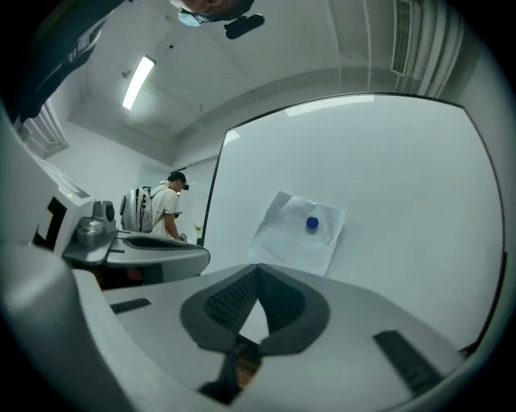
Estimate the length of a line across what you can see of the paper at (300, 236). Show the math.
Real span ≈ 20.6 cm
Edge pixels: (260, 224), (335, 248)
Apparent span = √((335 − 260)² + (248 − 224)²) = 79 px
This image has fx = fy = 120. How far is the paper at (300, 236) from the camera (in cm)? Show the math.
Distance from the camera = focal length × real span / apparent span = 120 × 20.6 / 79 = 31.3 cm
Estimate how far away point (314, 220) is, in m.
0.28
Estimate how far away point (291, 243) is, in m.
0.30
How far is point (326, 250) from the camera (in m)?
0.25
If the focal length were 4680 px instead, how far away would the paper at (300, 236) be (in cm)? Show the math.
Distance from the camera = focal length × real span / apparent span = 4680 × 20.6 / 79 = 1220.4 cm
